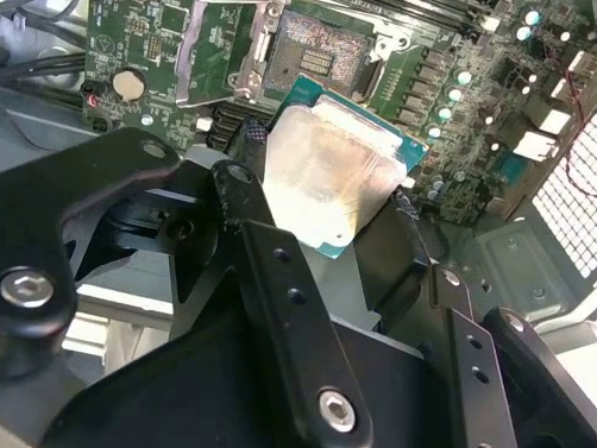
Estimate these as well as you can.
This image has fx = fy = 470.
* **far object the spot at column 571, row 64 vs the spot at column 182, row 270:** the spot at column 571, row 64
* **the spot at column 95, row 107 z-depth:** 31.7 centimeters
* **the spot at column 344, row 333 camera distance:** 8.6 centimeters
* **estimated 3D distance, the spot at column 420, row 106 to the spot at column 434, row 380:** 25.9 centimeters
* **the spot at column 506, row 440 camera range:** 7.4 centimeters
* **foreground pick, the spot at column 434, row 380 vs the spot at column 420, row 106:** the spot at column 434, row 380
